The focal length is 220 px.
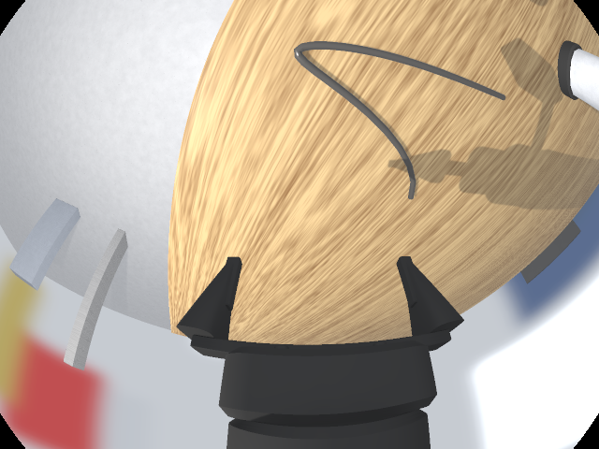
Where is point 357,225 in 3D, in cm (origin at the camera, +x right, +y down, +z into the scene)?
(7.2, 0.2, 26.8)

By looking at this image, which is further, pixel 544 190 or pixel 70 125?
pixel 70 125

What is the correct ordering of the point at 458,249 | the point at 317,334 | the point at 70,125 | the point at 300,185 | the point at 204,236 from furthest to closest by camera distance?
the point at 70,125
the point at 317,334
the point at 458,249
the point at 204,236
the point at 300,185

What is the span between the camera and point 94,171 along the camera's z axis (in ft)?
3.55

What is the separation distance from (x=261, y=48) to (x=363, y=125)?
0.11 metres

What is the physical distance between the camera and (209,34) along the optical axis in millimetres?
683

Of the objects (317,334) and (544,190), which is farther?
(317,334)

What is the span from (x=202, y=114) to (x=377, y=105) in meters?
0.15

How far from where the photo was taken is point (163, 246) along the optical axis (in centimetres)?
167.2

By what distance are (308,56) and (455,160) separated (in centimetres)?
19.3

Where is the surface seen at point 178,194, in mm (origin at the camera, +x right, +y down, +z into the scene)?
(-135, -34, 218)

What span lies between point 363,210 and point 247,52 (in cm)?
20.3

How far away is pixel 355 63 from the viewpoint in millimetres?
139

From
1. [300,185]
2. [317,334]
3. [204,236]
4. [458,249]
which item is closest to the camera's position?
[300,185]

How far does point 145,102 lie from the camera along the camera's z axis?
86.0cm

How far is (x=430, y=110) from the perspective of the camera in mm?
164

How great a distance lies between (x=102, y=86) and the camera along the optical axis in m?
0.71

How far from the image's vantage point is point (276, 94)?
0.515 ft

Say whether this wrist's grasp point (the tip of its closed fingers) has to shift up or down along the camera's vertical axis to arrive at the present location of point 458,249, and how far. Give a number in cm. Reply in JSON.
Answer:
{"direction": "down", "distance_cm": 2.5}

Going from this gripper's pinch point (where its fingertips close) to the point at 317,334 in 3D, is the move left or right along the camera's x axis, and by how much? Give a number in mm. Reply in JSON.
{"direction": "right", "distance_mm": 40}

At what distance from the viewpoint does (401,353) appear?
0.06 meters

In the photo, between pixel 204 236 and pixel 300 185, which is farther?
pixel 204 236

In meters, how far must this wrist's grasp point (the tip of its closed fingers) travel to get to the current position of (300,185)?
0.12

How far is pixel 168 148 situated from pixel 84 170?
2.795 ft

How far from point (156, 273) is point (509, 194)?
2608mm

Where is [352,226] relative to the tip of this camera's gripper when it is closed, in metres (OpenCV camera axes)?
(0.054, -0.017, 0.151)

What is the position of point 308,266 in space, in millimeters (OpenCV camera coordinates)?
(13, 62, 323)
